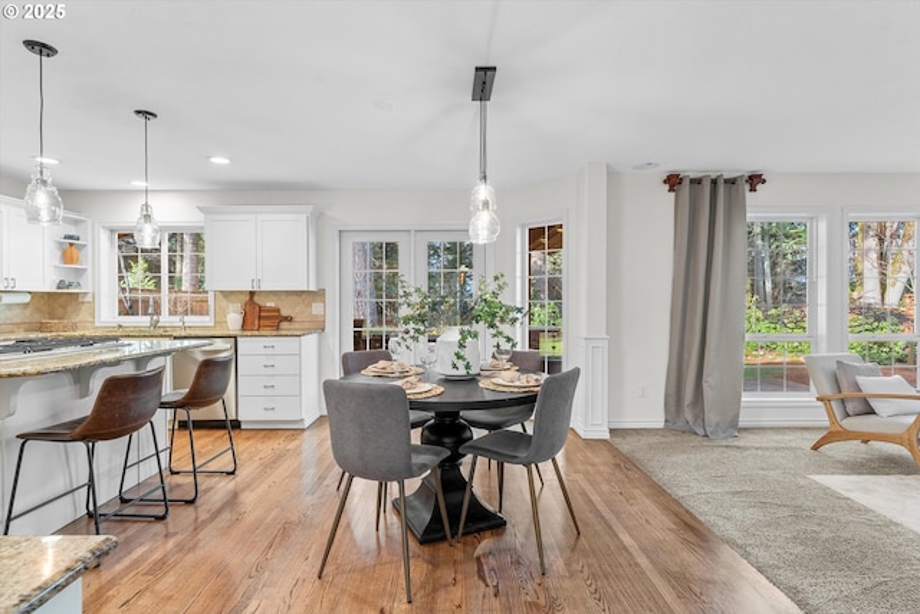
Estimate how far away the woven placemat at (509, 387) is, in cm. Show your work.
Edge pixels: (478, 384), (540, 387)
Real size ≈ 30.5 cm
Size in pixels = sqrt((540 - 478)^2 + (387 - 384)^2) = 62 px
Focal length ≈ 480 px
Distance from the camera = focal length * real size / size in pixels = 480 * 30.5 / 62 = 236.1 cm
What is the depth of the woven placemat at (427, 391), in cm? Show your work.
Edge pixels: (406, 395), (444, 387)
Real size ≈ 17.9 cm
Size in pixels = sqrt((444 - 406)^2 + (395 - 387)^2) = 39 px
Distance from the camera = focal length * real size / size in pixels = 480 * 17.9 / 39 = 220.3 cm
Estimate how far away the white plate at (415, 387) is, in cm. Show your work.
Edge pixels: (393, 383), (435, 386)
Real size ≈ 20.0 cm
Size in pixels = sqrt((435 - 393)^2 + (386 - 383)^2) = 42 px
Distance from the camera = focal length * real size / size in pixels = 480 * 20.0 / 42 = 228.6 cm
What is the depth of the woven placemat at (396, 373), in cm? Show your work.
Edge pixels: (360, 371), (424, 372)
Real size ≈ 36.9 cm
Size in pixels = sqrt((424 - 360)^2 + (372 - 371)^2) = 64 px
Distance from the camera = focal length * real size / size in pixels = 480 * 36.9 / 64 = 276.8 cm
